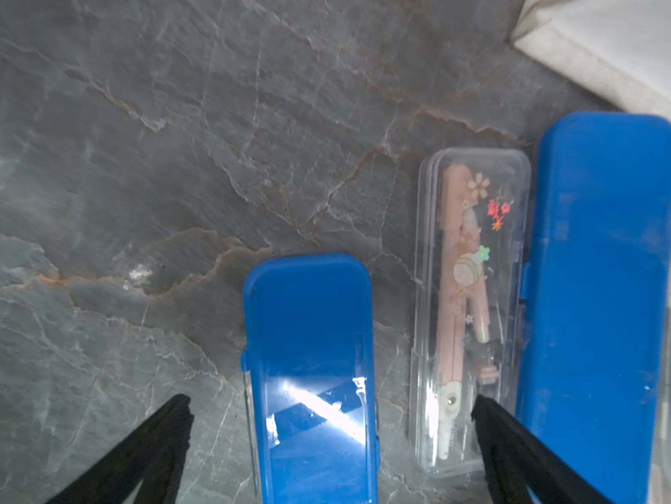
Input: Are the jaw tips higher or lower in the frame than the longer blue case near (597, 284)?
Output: lower
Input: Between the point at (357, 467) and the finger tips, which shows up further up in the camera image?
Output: the finger tips
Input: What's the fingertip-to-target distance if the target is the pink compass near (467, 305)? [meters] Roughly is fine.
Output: 0.07
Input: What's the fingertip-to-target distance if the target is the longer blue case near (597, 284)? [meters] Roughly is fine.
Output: 0.12
